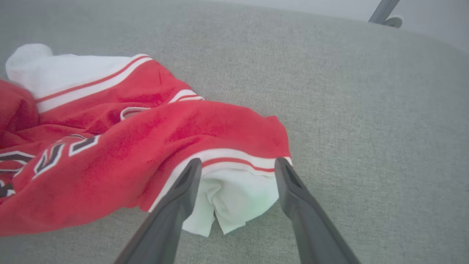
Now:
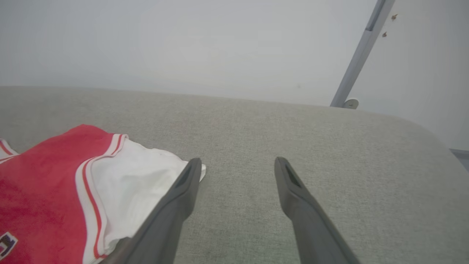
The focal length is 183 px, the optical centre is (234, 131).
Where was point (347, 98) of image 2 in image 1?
[390, 15]
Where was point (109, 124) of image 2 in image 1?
[114, 34]
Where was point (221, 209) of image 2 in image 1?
hidden
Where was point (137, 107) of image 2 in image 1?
[142, 14]
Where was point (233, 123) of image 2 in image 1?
[251, 35]
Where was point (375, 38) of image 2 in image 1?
out of view
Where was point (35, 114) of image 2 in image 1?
[38, 25]
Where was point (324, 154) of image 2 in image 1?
[349, 76]
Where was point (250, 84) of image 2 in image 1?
out of view
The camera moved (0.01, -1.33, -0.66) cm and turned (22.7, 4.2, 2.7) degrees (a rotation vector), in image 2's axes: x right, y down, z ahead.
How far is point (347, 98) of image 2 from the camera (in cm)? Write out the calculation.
Match in image 1: (390, 15)
Lens distortion: too large to triangulate
Estimated depth ≈ 57.2 cm
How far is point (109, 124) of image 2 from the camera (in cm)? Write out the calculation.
Match in image 1: (114, 34)
Lens distortion: small
With the camera's turn undone = (114, 34) rotated by (-22.7, -4.2, -2.7) degrees = (106, 117)
Disparity in y = 117 − 124 = -7 px, too small to triangulate
Estimated depth ≈ 28.3 cm
